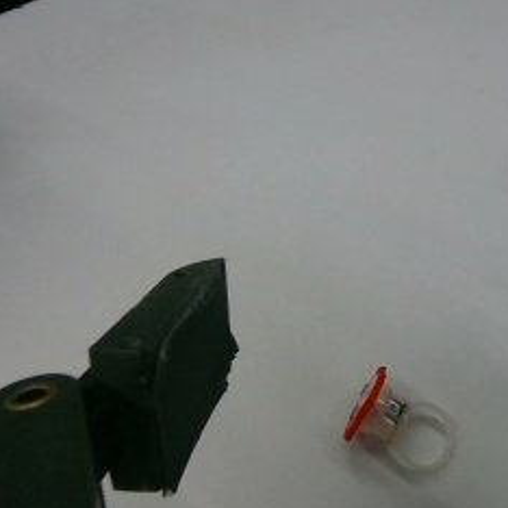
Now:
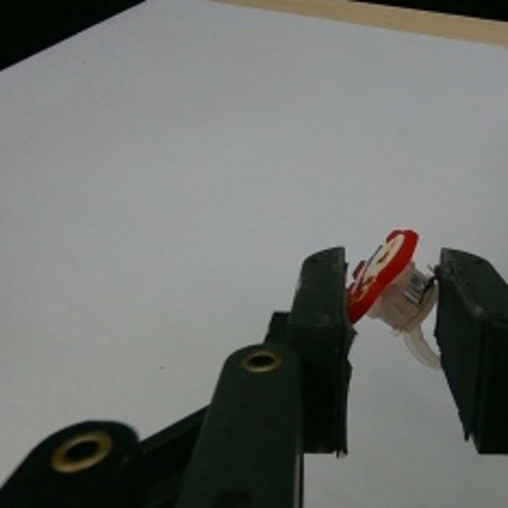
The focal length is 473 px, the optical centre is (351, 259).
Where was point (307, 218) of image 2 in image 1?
[370, 134]
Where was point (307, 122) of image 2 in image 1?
[371, 45]
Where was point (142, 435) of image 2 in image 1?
hidden
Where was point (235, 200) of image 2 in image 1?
[297, 115]
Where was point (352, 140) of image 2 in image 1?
[418, 63]
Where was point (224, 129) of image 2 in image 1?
[286, 48]
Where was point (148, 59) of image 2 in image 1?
out of view
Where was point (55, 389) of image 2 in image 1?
[121, 275]
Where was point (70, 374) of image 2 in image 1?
[135, 263]
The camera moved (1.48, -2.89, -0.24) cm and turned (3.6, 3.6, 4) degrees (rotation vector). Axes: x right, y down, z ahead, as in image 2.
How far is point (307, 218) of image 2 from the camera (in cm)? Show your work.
In image 1: (370, 134)
Lens distortion: small
Without the rotation = (370, 134) rotated by (-3.6, -3.6, -4) degrees = (333, 165)
Disparity in y = 165 - 218 = -53 px
Pixels from centre = 165 - 259 = -94 px
Depth = (focal length · move down - pixels from centre · move ahead) / disparity = (473 · (-2.89) - (-94) · (-0.24)) / (-53) = (-1366.97 - 22.56) / (-53) = -1389.53 / (-53) = 26.2 cm
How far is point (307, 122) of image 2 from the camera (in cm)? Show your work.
In image 1: (371, 45)
Lens distortion: small
Without the rotation = (371, 45) rotated by (-3.6, -3.6, -4) degrees = (328, 80)
Disparity in y = 80 - 122 = -42 px
Pixels from centre = 80 - 259 = -179 px
Depth = (focal length · move down - pixels from centre · move ahead) / disparity = (473 · (-2.89) - (-179) · (-0.24)) / (-42) = (-1366.97 - 42.96) / (-42) = -1409.93 / (-42) = 33.6 cm
